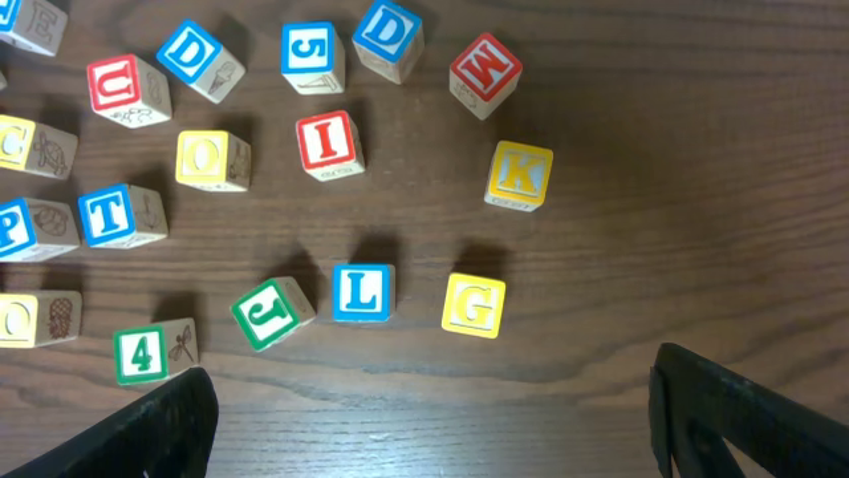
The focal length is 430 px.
gripper lateral delta to the yellow cube at 472,310 (centimeters; use signs: + is right):
2.7
gripper lateral delta to the red-faced cube at 328,137 (centimeters; use signs: + is right):
-5.2
gripper lateral delta to the yellow-framed cube at 214,154 (centimeters; positive means right):
-11.7
fingers-to-yellow-framed cube at 214,154 vertical offset, tool frame (centimeters; positive means down):
-1.3
EE-frame vertical error the red-faced cube at 328,137 (centimeters; use signs: + is down):
-2.2
